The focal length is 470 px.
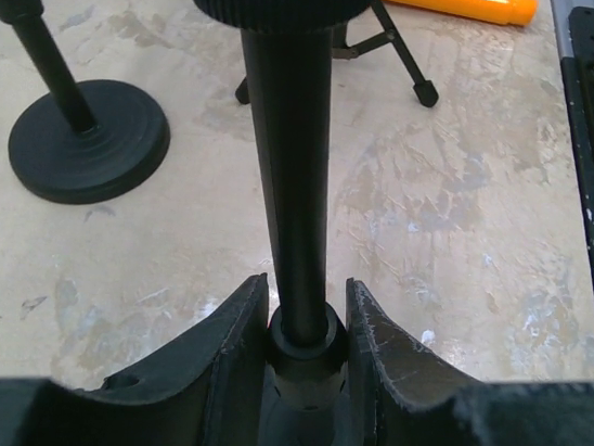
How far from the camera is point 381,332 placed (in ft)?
0.321

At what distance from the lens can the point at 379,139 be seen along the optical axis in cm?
36.0

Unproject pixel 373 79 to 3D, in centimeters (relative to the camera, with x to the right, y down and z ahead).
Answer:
(6.6, -12.3, 39.5)

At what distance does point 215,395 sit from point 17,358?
253 mm

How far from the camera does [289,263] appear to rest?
94 millimetres

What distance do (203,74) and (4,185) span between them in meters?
0.170

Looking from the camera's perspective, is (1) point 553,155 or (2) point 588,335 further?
(1) point 553,155

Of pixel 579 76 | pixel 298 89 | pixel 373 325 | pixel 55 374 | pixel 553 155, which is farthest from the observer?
pixel 579 76

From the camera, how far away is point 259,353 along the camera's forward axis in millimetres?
117

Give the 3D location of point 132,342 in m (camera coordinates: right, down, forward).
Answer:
(-0.095, 0.069, 0.279)

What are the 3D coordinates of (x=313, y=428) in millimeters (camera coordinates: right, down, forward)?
(8, 92, 210)

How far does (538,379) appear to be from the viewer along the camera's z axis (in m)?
0.263

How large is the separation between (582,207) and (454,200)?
9.6cm

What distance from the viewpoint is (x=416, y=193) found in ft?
1.093

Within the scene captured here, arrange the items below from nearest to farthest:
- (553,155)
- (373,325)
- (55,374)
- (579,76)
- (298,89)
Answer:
(298,89)
(373,325)
(55,374)
(553,155)
(579,76)

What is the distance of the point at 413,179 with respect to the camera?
0.339 metres

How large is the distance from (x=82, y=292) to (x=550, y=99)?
39.0 cm

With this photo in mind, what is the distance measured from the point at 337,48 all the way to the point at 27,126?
24.1 cm

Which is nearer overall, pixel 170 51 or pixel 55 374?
pixel 55 374

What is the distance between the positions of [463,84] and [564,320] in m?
0.215

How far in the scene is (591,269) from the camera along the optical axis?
301 millimetres

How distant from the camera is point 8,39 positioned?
419 millimetres

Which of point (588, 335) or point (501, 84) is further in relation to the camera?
point (501, 84)
